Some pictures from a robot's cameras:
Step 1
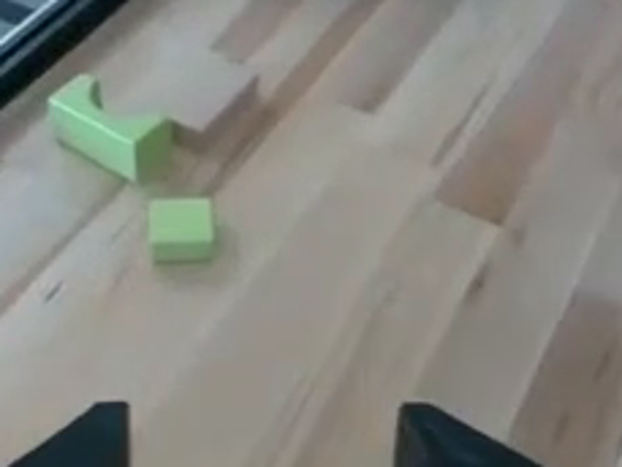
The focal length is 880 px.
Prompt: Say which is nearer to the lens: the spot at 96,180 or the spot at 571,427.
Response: spot at 571,427

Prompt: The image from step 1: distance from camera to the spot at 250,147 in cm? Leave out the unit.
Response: 49

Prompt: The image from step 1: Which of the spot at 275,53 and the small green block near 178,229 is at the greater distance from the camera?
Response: spot at 275,53

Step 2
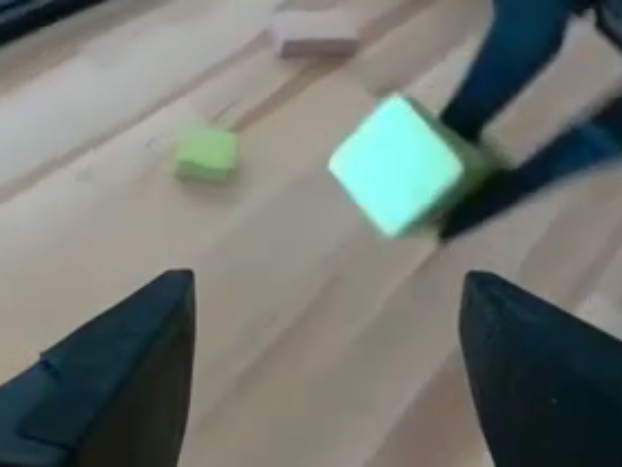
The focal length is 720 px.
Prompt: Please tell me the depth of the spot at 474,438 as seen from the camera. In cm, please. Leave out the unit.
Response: 38

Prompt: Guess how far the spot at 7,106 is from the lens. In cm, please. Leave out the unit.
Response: 41

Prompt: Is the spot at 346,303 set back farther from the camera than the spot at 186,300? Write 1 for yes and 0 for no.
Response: 1

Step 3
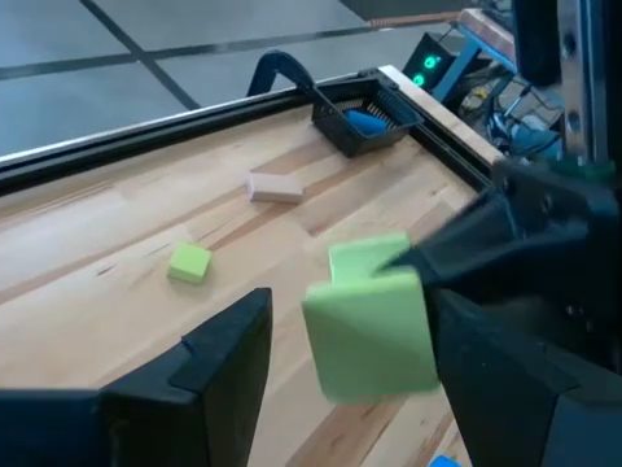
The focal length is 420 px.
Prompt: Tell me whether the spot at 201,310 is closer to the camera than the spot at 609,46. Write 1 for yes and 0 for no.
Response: 0

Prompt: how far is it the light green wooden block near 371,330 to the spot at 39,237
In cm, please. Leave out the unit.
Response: 34

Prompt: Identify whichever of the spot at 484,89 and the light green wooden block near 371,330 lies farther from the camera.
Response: spot at 484,89

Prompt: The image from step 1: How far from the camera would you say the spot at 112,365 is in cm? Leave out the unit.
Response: 39

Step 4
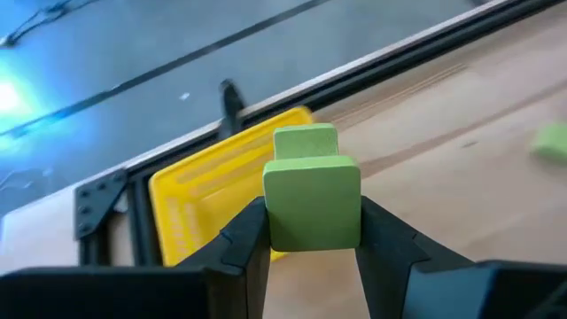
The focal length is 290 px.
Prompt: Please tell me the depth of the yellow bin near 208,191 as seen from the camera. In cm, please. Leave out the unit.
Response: 29

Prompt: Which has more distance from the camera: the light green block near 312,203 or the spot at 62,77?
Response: spot at 62,77

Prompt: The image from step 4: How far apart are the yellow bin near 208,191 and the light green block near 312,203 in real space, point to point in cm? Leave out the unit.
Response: 22

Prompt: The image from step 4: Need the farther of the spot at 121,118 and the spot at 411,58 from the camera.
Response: spot at 121,118

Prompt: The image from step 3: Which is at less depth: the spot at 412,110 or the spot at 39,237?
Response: spot at 39,237

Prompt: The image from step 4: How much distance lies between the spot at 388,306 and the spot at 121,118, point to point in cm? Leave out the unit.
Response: 189

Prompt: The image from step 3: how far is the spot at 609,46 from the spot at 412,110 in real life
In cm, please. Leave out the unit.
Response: 57

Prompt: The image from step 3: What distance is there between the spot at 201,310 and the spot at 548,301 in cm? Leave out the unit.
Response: 29

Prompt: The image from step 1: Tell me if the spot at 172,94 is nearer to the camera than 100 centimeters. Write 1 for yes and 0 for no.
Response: 1

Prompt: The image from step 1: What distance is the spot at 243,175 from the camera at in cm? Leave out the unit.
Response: 48

